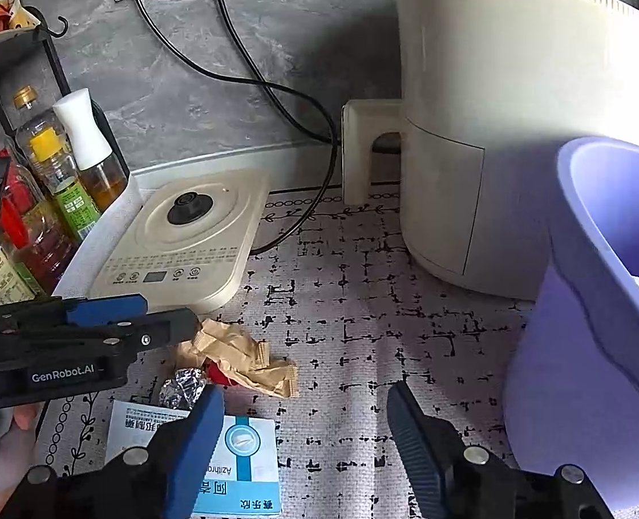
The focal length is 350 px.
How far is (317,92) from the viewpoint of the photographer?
384mm

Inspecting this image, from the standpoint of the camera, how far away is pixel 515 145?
0.595 ft

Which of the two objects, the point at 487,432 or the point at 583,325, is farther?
the point at 487,432

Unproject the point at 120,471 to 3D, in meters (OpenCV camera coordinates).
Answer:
(-0.047, 0.049, 0.062)

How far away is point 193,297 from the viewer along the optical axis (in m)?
0.281

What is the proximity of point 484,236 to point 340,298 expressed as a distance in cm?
13.0

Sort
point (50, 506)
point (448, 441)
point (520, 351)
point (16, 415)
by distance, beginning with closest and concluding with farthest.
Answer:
point (50, 506), point (448, 441), point (16, 415), point (520, 351)

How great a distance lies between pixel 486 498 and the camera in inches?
2.22

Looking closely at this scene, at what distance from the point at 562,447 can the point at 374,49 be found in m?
0.398

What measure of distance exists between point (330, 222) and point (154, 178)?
268 millimetres

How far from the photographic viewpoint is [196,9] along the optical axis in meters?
0.310

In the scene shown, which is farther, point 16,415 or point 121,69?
point 121,69

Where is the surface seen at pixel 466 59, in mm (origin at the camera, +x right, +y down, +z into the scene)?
(84, -117, 165)

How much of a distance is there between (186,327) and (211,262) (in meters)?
0.135

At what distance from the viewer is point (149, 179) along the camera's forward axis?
1.498 ft

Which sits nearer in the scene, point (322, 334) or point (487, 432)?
point (487, 432)

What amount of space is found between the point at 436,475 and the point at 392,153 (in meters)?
0.396

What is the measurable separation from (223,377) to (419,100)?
231mm

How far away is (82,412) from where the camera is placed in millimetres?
234

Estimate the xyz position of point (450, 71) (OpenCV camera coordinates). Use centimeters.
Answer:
(7.8, -11.4, 17.7)

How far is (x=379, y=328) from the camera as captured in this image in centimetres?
26.9

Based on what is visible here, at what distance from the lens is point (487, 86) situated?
168 mm

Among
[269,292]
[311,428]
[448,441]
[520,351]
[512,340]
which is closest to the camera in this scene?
[448,441]
